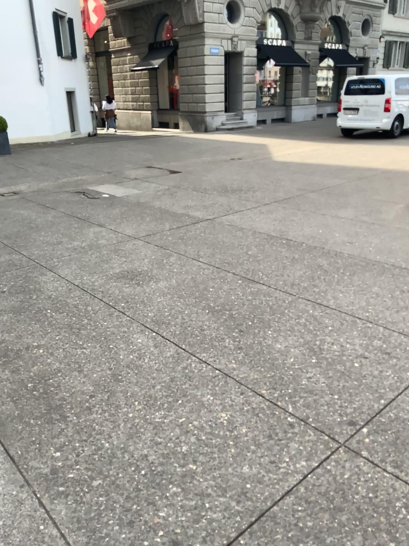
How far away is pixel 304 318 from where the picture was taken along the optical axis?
3.08m

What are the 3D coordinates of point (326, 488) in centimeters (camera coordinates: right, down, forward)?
(48, 86, 176)

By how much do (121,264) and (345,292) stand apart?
1979 millimetres

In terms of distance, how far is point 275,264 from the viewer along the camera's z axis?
13.2ft

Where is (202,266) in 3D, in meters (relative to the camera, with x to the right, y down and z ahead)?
(-0.01, 0.00, 4.03)

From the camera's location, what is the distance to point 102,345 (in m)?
2.83

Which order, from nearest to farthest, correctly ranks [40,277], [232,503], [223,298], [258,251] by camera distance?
[232,503]
[223,298]
[40,277]
[258,251]

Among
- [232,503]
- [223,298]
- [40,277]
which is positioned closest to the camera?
[232,503]

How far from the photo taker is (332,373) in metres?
2.47

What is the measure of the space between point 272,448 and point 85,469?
81 centimetres

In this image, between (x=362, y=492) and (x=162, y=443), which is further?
(x=162, y=443)

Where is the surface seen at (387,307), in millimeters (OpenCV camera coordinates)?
(1292, 281, 3162)

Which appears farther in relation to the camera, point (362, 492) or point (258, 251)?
point (258, 251)

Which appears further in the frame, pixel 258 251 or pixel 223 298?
pixel 258 251

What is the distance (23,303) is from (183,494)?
223 centimetres

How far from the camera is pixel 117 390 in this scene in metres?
2.40

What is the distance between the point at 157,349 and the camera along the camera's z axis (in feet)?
9.07

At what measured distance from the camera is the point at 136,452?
6.48ft

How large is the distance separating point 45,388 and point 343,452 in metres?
1.55

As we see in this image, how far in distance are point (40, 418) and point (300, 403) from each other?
50.6 inches

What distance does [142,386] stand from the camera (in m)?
2.43

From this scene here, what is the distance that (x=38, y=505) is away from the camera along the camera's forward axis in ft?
5.70

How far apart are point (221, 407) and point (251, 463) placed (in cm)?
38
